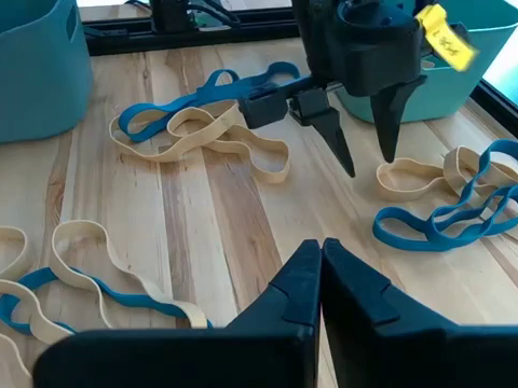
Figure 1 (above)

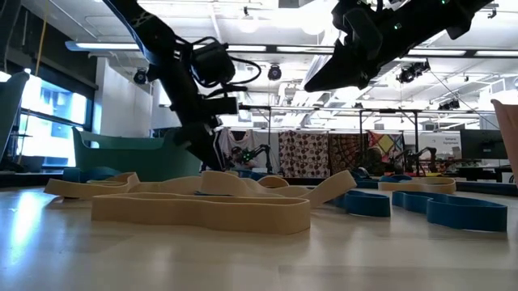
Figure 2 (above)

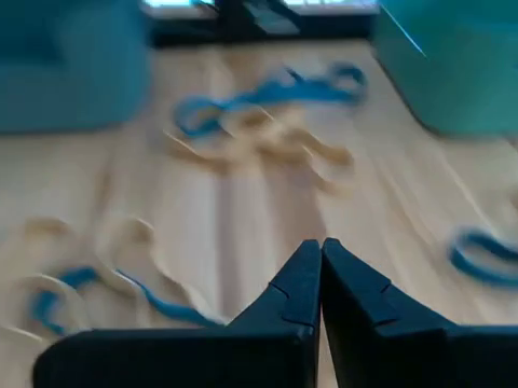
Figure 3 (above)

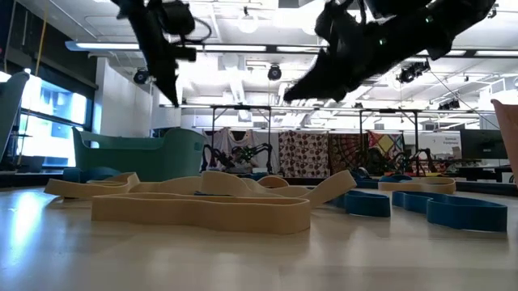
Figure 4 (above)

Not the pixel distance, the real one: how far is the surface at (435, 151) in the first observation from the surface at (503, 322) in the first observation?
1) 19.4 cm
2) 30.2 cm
1)
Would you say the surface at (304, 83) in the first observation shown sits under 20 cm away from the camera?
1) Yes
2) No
2)
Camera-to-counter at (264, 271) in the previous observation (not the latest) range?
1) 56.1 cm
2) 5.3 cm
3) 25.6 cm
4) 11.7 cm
3)
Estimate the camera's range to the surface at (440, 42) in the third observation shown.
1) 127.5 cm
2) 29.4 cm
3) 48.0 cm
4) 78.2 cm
2)
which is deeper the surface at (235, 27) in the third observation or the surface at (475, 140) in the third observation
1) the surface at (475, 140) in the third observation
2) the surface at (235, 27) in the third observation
2)
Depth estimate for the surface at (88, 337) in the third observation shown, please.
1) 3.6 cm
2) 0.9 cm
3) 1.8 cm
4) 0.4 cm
1)
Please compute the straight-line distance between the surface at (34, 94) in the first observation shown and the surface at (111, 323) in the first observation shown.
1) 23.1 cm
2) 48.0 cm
1)
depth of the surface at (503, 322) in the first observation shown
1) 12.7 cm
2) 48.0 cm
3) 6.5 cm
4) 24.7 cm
4)
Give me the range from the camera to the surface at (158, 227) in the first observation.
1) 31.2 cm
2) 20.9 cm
1)
